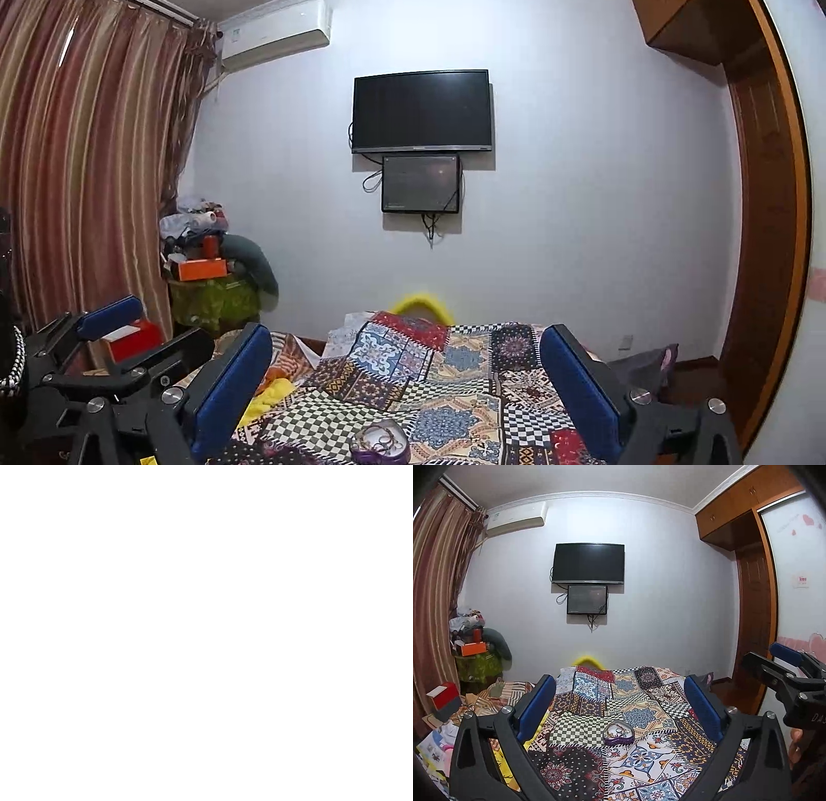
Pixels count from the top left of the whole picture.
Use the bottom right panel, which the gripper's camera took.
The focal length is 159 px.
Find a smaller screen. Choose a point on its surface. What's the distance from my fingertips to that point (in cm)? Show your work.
Where the fingertips would meet: pixel (619, 672), depth ≈ 13.1 cm
Smaller screen: pixel (587, 599), depth ≈ 150.7 cm
Ahead = object depth - fingertip depth = 150.7 - 13.1 = 137.6 cm
Right of the fingertips ≈ -31.7 cm
Down from the fingertips ≈ -34.5 cm
Total distance = √(ahead² + right² + down²) = √(137.6² + (-31.7)² + (-34.5)²) = 145.4 cm
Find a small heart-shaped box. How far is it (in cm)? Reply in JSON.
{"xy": [618, 732], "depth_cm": 43.6}
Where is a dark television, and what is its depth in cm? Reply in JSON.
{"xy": [588, 564], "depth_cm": 146.8}
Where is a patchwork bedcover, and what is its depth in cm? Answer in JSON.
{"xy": [645, 697], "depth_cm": 69.2}
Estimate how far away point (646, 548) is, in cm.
161.1
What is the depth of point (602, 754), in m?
0.360
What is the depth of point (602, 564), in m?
1.492
